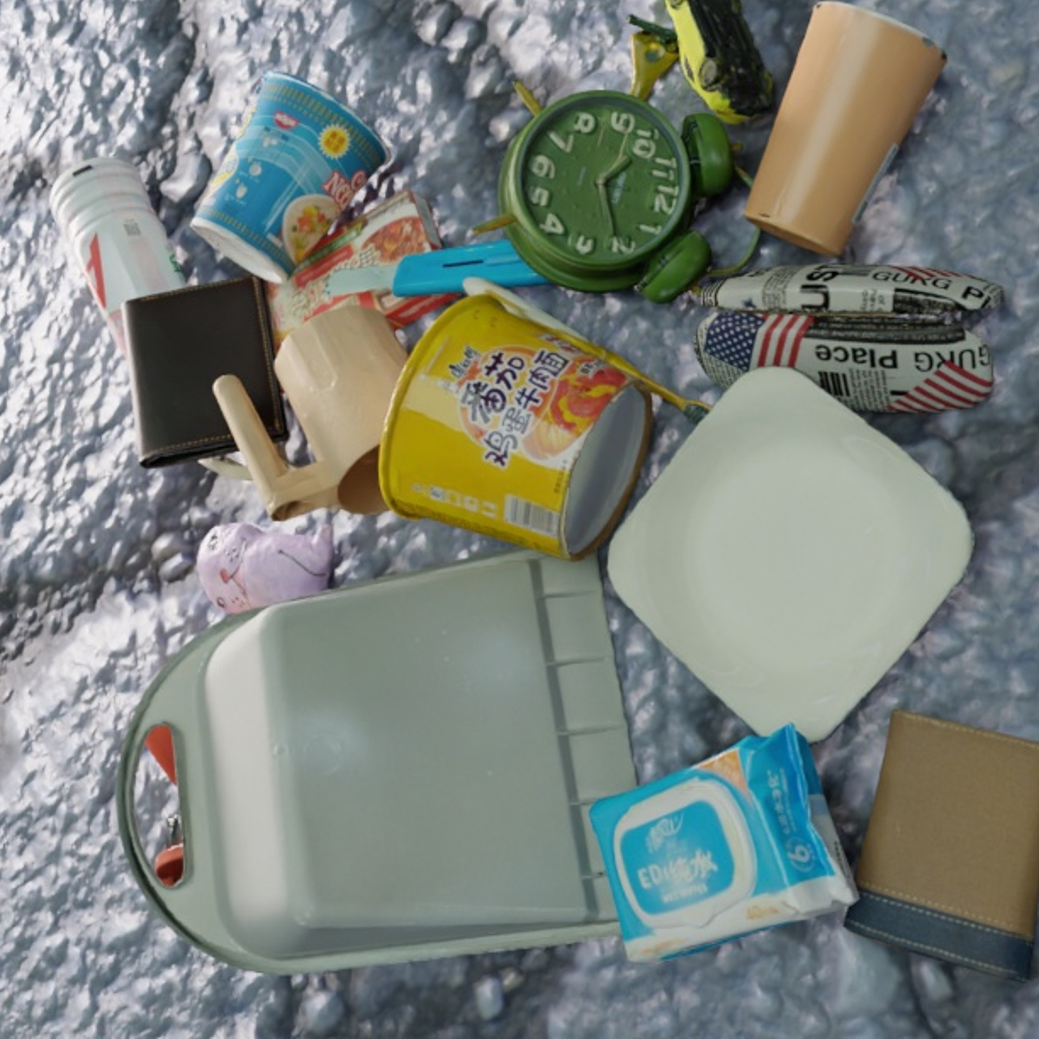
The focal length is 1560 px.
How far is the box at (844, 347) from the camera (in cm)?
83.8
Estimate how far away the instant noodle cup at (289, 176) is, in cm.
100.1
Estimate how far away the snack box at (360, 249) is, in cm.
101.8
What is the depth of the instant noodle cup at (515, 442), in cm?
87.5
